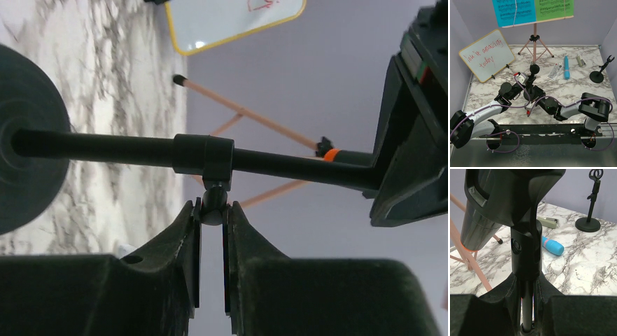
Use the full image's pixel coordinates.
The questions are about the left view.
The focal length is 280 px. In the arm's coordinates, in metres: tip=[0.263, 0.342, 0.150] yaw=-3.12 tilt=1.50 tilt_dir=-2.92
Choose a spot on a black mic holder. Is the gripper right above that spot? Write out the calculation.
Black mic holder: at (126, 149)
Going straight down, the gripper lands at: (18, 197)
Gap right in the image ~ 0.010 m
Gap up in the image ~ 0.030 m
Image right, in the arm's axes = (cos(yaw), sin(yaw)) = (cos(-3.12), sin(-3.12)) = (-1.000, -0.022)
Image up, in the arm's axes = (-sin(yaw), cos(yaw)) = (0.022, -1.000)
Move = gap right * image right + gap up * image up = 0.010 * (-1.000, -0.022) + 0.030 * (0.022, -1.000) = (-0.009, -0.030) m
New position = tip + move = (0.263, 0.342) + (-0.009, -0.030) = (0.254, 0.312) m
Distance to move = sqrt((-0.009)**2 + (-0.030)**2) = 0.031 m
Lined up (within 0.02 m)? 0.031 >= 0.02, so no
